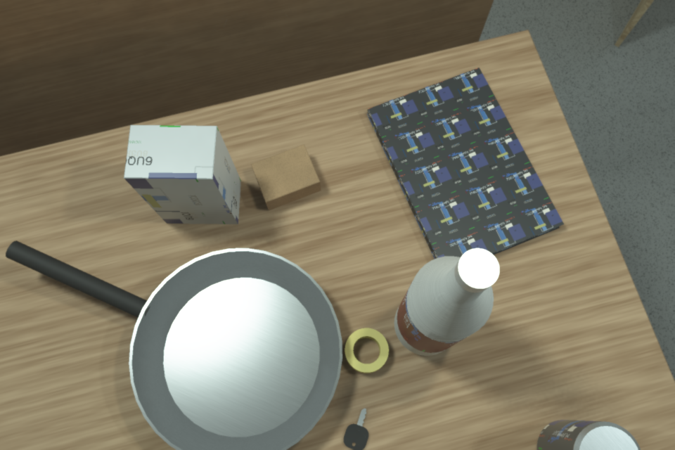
1. I want to know how far the spot at x=517, y=241 is from the camera.
746 mm
2. I want to know how far the book at x=463, y=168 is from the camera.
774 mm
3. I want to know how far the box at x=183, y=174 is from the camera.
622 mm
4. I want to know how far the bottle at x=446, y=301 is from the camera.
509 mm
5. I want to know how far the spot at x=249, y=193 is from the camera.
785 mm
6. I want to know how far the spot at x=217, y=119 is from the camera.
817 mm
